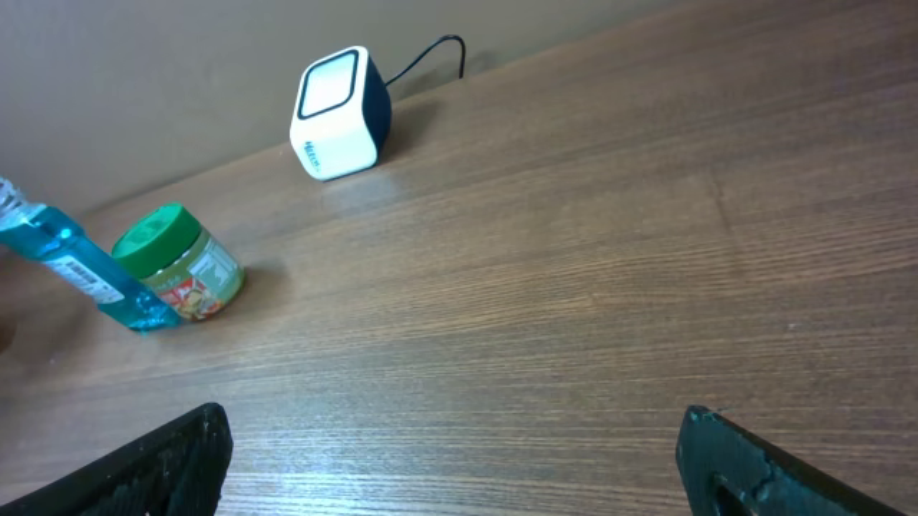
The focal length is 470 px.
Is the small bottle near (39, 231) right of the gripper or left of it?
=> Left
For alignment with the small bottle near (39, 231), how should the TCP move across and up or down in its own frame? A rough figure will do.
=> Left 32 cm, down 6 cm
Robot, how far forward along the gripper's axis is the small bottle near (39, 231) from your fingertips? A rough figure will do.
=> 26 cm
